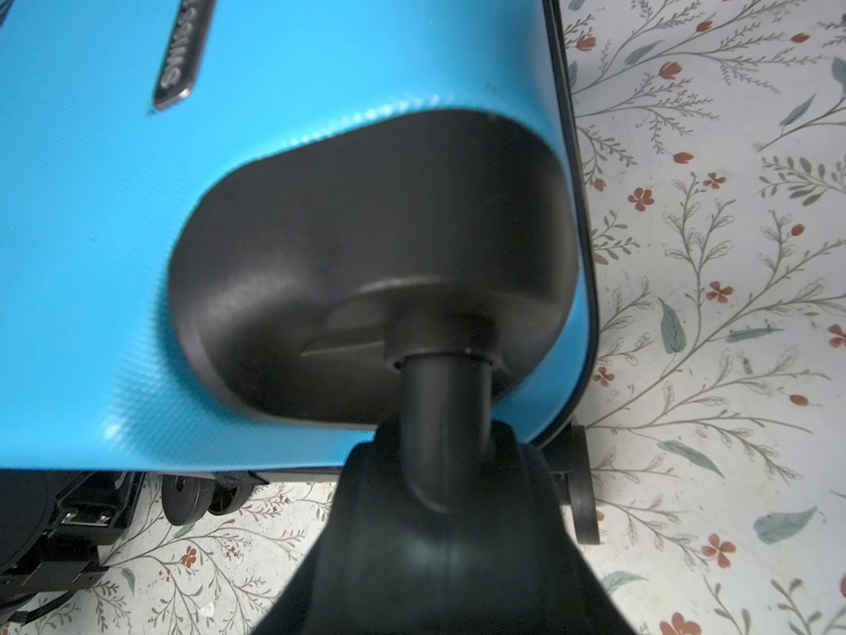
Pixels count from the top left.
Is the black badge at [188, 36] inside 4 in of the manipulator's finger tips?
No
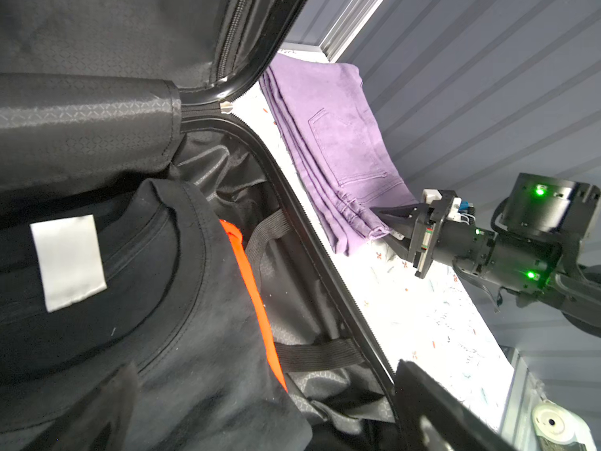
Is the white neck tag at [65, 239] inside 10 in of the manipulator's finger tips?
Yes
